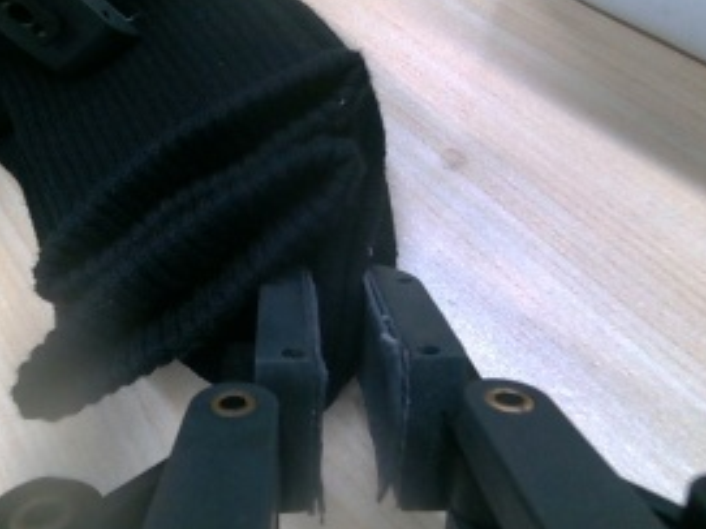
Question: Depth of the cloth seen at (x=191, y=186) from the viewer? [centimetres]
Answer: About 11.3 cm from the camera.

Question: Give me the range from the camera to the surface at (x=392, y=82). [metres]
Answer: It's 0.154 m away.

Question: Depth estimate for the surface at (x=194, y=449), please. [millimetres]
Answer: That's 60 mm.

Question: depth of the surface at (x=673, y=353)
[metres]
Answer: About 0.119 m.

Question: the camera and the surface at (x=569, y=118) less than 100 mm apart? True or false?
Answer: false

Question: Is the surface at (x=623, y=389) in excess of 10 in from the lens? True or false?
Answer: false

